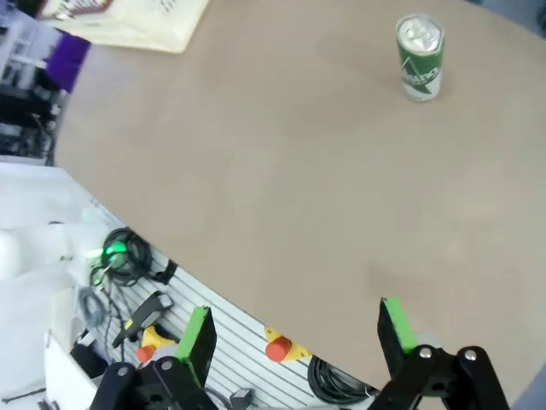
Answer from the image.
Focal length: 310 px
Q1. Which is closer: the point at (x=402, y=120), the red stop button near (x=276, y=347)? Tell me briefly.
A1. The point at (x=402, y=120), I think.

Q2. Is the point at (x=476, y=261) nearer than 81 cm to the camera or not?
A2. yes

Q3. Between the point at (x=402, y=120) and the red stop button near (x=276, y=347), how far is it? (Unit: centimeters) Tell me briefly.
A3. Best guess: 40 cm.

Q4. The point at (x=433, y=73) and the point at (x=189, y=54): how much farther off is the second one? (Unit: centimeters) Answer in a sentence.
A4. Depth difference is 24 cm.

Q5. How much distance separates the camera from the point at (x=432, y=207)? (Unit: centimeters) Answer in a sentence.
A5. It's roughly 37 cm from the lens.

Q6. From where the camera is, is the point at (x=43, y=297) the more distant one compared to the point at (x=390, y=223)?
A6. yes

